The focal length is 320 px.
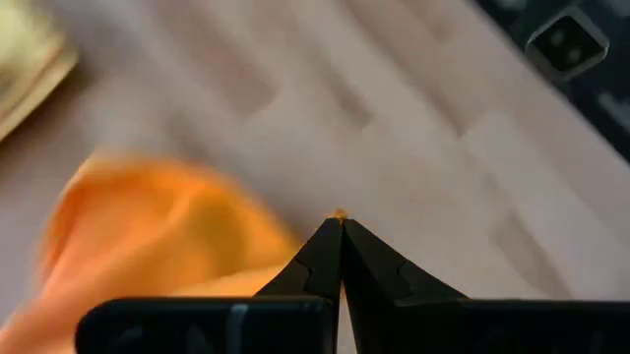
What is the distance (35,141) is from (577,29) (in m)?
0.459

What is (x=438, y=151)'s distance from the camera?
257mm

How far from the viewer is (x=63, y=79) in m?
0.255

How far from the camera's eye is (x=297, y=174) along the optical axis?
0.250 m

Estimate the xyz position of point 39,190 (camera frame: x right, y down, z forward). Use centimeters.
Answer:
(-21.2, 0.8, 24.1)

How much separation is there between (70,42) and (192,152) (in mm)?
141

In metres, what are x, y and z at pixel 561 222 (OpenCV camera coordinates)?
(0.194, 0.034, 0.251)

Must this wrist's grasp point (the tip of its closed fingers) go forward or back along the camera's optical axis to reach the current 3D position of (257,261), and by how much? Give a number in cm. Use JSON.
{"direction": "forward", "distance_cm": 12.4}

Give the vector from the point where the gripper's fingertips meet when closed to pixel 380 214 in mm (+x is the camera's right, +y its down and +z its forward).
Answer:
(39, 8, 137)

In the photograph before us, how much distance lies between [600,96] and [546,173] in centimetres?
8.6

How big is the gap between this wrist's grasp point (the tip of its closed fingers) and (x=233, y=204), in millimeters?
146

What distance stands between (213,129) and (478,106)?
0.219 m

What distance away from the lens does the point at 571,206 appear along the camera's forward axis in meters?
0.253

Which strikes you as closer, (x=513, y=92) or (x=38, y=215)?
(x=38, y=215)

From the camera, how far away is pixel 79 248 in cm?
21.9

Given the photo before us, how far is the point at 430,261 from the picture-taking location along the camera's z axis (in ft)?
0.795

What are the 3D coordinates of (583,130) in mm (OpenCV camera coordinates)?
(223, -42, 265)

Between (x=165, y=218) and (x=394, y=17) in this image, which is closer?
(x=165, y=218)

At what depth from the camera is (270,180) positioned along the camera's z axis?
24.8cm

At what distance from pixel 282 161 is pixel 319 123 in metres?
0.043

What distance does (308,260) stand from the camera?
0.242ft

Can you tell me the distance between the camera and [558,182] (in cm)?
25.6

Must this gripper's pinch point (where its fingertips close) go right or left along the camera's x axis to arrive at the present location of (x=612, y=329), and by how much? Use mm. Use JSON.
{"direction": "right", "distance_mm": 23}

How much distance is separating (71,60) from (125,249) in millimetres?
145
